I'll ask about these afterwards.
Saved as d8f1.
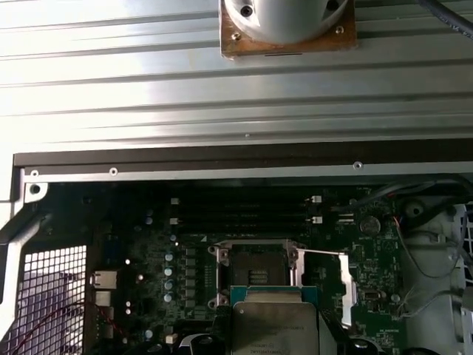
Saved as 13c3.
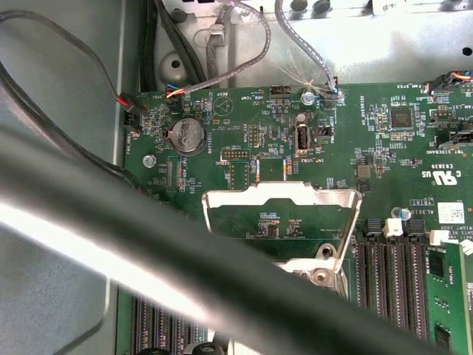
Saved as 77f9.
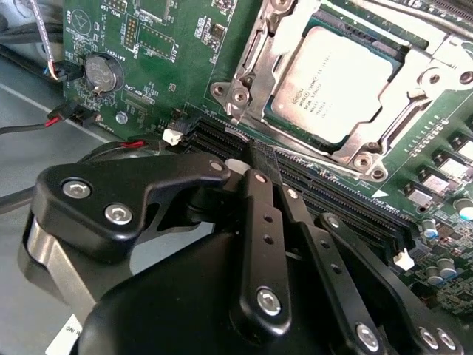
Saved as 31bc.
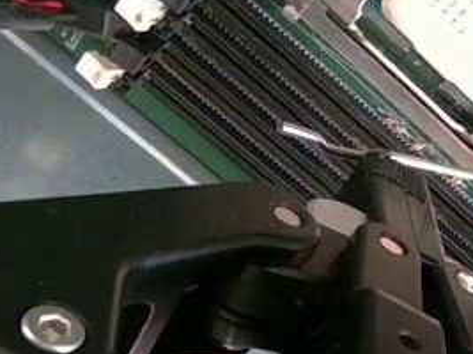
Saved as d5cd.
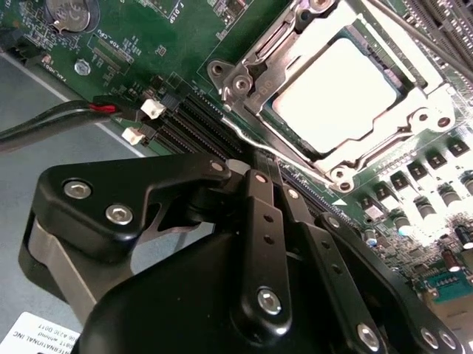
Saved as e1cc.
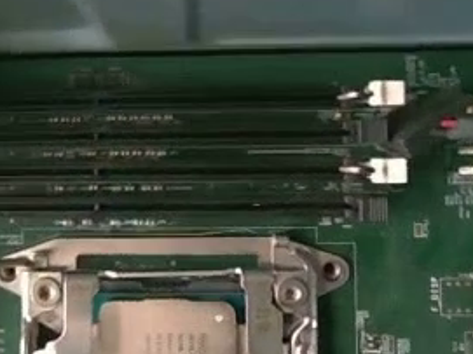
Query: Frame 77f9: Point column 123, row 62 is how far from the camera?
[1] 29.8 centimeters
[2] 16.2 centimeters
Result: [2] 16.2 centimeters
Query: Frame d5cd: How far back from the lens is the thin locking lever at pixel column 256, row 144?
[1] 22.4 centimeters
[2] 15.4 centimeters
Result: [2] 15.4 centimeters
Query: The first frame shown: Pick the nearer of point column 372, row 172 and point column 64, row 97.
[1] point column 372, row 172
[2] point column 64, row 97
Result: [1] point column 372, row 172
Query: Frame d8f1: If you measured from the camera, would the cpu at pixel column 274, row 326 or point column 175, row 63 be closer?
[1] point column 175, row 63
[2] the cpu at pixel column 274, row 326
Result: [2] the cpu at pixel column 274, row 326
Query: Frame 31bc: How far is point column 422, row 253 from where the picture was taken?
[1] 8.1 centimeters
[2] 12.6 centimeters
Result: [2] 12.6 centimeters
